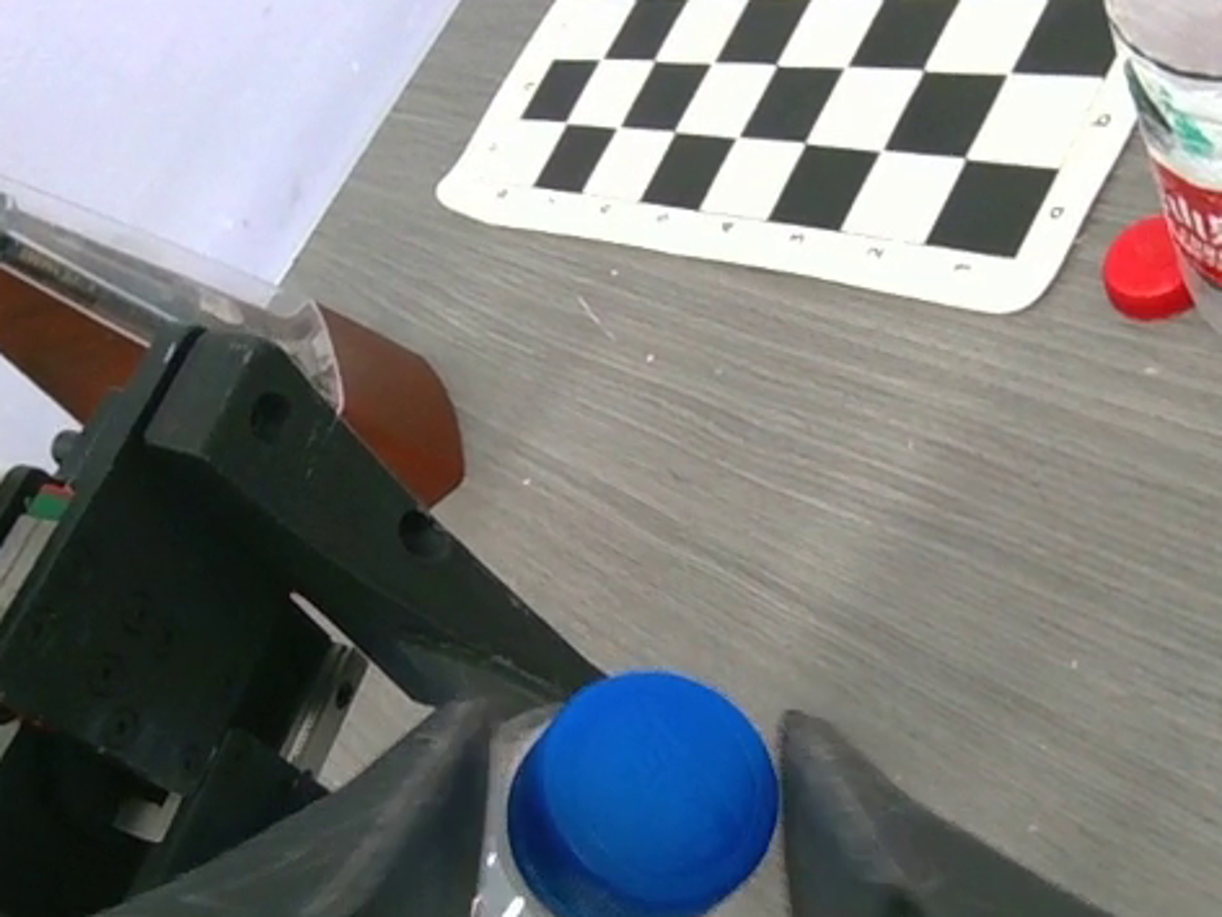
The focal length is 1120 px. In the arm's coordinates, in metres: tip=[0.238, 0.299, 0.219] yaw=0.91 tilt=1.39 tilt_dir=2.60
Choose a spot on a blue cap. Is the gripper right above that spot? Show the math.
Blue cap: pixel (648, 799)
Where the gripper would land: (628, 733)
Error right in the image ≈ 0.011 m
Error up in the image ≈ -0.014 m
Image right, in the arm's axes = (cos(yaw), sin(yaw)) = (cos(0.91), sin(0.91)) = (0.614, 0.790)
Image up, in the arm's axes = (-sin(yaw), cos(yaw)) = (-0.790, 0.614)
Move = error right × image right + error up × image up = 0.011 × (0.614, 0.790) + (-0.014) × (-0.790, 0.614) = (0.018, 0.000) m
Goal = tip + move = (0.238, 0.299) + (0.018, 0.000) = (0.256, 0.299) m
Length of the move = √(0.018² + 0.000²) = 0.018 m
Lined up (within 0.02 m)? 0.018 < 0.02, so yes
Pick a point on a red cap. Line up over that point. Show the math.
Red cap: pixel (1143, 281)
Where the gripper would land: (628, 733)
Error right in the image ≈ 0.065 m
Error up in the image ≈ 0.192 m
Image right, in the arm's axes = (cos(yaw), sin(yaw)) = (cos(0.91), sin(0.91)) = (0.614, 0.790)
Image up, in the arm's axes = (-sin(yaw), cos(yaw)) = (-0.790, 0.614)
Move = error right × image right + error up × image up = 0.065 × (0.614, 0.790) + 0.192 × (-0.790, 0.614) = (-0.112, 0.169) m
Goal = tip + move = (0.238, 0.299) + (-0.112, 0.169) = (0.126, 0.468) m
Length of the move = √((-0.112)² + 0.169²) = 0.203 m
Lined up before moving (within 0.02 m)? 0.203 ≥ 0.02, so no
